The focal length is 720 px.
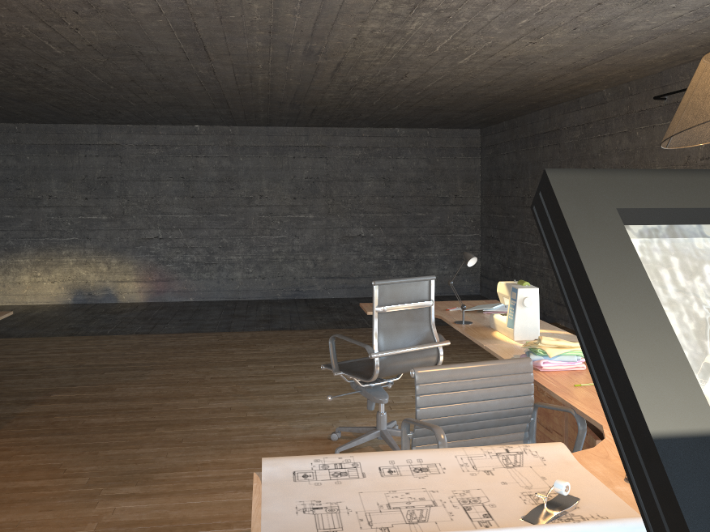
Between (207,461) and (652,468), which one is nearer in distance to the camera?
(652,468)

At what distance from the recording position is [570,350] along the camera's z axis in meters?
2.98

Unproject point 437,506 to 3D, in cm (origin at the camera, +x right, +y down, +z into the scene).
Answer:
(19, 56, 171)

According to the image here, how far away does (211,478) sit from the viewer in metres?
3.83

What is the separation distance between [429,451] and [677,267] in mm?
17797

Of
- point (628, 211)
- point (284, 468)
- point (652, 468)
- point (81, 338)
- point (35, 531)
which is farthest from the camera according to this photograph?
point (81, 338)

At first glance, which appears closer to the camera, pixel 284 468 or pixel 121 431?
pixel 284 468

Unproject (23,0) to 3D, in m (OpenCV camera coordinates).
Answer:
(-1.77, -1.42, 3.77)

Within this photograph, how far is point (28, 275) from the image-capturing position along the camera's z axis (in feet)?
34.1

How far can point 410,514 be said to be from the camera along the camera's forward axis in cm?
167

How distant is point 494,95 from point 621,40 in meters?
2.61

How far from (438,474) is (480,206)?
9490 millimetres

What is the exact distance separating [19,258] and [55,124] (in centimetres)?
199

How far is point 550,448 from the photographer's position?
2041 mm

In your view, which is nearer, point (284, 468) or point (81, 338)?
point (284, 468)

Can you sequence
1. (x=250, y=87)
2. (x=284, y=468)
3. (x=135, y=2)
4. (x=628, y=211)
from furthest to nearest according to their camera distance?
(x=250, y=87) → (x=135, y=2) → (x=284, y=468) → (x=628, y=211)

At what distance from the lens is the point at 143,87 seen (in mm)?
6771

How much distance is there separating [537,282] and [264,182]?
431 cm

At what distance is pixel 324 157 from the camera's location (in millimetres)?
10748

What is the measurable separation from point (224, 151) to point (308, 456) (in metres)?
9.03

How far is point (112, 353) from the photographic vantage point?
22.4ft

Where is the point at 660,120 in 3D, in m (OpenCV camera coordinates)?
(2.59, -1.23, 5.93)

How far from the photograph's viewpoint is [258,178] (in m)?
10.7
